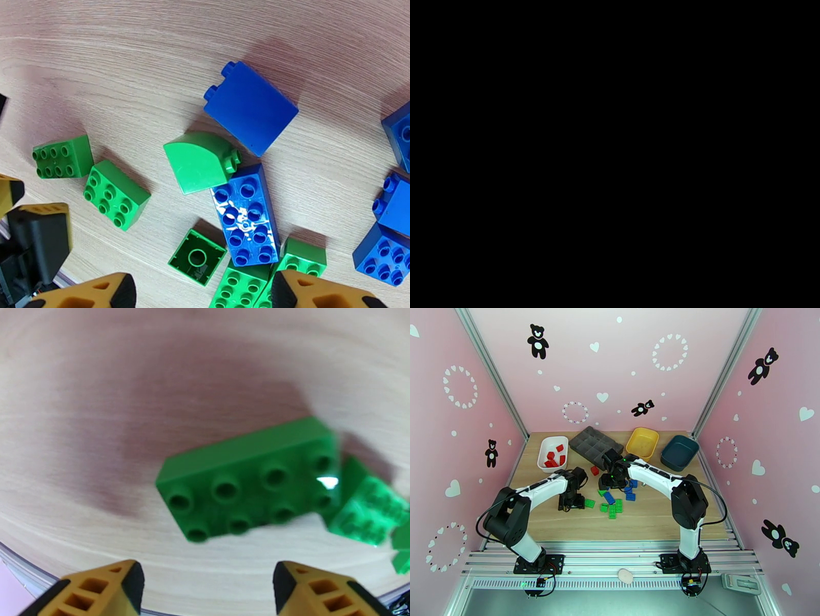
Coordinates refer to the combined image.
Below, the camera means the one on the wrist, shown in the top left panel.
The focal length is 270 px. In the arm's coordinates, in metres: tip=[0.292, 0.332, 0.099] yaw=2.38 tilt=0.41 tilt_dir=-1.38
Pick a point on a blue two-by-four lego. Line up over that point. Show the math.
Blue two-by-four lego: pixel (245, 215)
Going straight down, the gripper lands at: (243, 208)
Gap right in the picture ≈ 0.001 m
Gap up in the picture ≈ -0.004 m
Picture right, in the arm's axes = (cos(yaw), sin(yaw)) = (cos(2.38), sin(2.38)) = (-0.724, 0.690)
Picture up, in the arm's axes = (-sin(yaw), cos(yaw)) = (-0.690, -0.724)
Move = gap right · picture right + gap up · picture up = 0.001 · (-0.724, 0.690) + (-0.004) · (-0.690, -0.724) = (0.002, 0.004) m
Goal = tip + move = (0.292, 0.332) + (0.002, 0.004) = (0.294, 0.336) m
Distance to move = √(0.002² + 0.004²) = 0.004 m
Lined up already (within 0.02 m)? 0.004 < 0.02, so yes
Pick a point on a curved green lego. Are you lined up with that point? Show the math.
Curved green lego: pixel (200, 161)
Going straight down, the gripper lands at: (243, 208)
Gap right in the picture ≈ -0.022 m
Gap up in the picture ≈ 0.032 m
Picture right, in the arm's axes = (cos(yaw), sin(yaw)) = (cos(2.38), sin(2.38)) = (-0.724, 0.690)
Picture up, in the arm's axes = (-sin(yaw), cos(yaw)) = (-0.690, -0.724)
Move = gap right · picture right + gap up · picture up = -0.022 · (-0.724, 0.690) + 0.032 · (-0.690, -0.724) = (-0.006, -0.038) m
Goal = tip + move = (0.292, 0.332) + (-0.006, -0.038) = (0.286, 0.294) m
Distance to move = √((-0.006)² + (-0.038)²) = 0.038 m
Lined up (within 0.02 m)? 0.038 ≥ 0.02, so no
